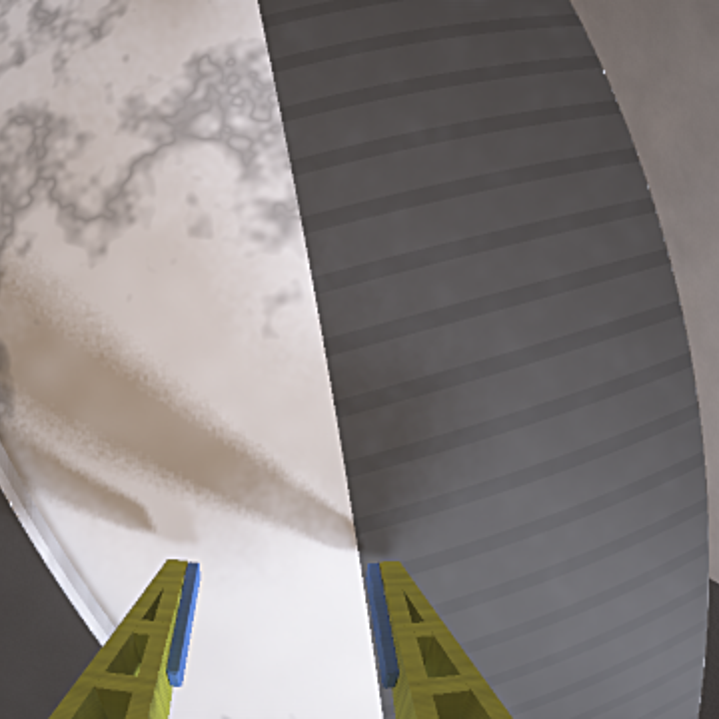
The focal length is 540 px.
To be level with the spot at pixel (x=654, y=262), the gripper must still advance 1.1 in.
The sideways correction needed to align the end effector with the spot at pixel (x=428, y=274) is 1.2 in to the right.
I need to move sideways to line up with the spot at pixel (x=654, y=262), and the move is 3.6 in to the right.
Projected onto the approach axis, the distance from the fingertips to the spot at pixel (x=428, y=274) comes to 1.1 in.
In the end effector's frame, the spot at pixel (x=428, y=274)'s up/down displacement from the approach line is 2.3 in up.
